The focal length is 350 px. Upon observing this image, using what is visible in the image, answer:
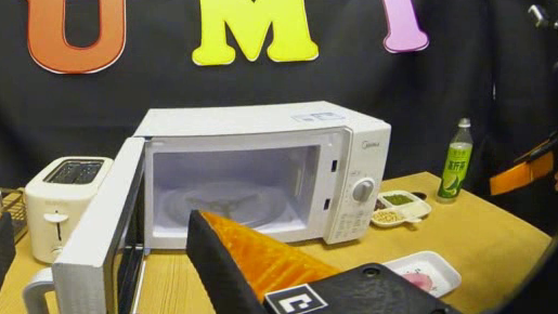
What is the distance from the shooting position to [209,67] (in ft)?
2.910

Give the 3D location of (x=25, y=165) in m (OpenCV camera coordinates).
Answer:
(-0.687, 0.062, 0.784)

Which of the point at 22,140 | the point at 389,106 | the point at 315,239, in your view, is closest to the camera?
the point at 315,239

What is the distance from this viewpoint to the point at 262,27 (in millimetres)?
905

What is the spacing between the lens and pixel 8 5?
0.626 metres

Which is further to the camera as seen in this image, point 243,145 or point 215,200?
point 215,200

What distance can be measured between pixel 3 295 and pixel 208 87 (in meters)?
0.738

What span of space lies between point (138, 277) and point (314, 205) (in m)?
0.311

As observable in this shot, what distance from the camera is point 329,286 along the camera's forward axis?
99mm

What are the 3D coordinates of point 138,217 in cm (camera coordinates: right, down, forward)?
(-20.7, 11.3, 50.6)

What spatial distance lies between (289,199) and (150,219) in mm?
303

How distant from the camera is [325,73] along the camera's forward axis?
0.986 m

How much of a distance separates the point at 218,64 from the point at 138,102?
24.7 cm

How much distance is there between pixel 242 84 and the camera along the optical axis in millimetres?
928

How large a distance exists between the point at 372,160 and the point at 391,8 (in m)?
0.686

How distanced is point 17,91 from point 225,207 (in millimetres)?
646

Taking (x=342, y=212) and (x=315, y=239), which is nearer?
(x=342, y=212)

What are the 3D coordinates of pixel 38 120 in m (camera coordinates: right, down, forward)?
(-0.625, -0.087, 0.748)

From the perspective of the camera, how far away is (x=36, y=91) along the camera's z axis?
2.379 feet

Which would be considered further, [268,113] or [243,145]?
[268,113]

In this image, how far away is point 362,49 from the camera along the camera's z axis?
3.268 feet

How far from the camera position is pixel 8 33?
2.125ft

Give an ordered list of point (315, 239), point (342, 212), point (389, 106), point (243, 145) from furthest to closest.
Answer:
point (389, 106)
point (315, 239)
point (342, 212)
point (243, 145)
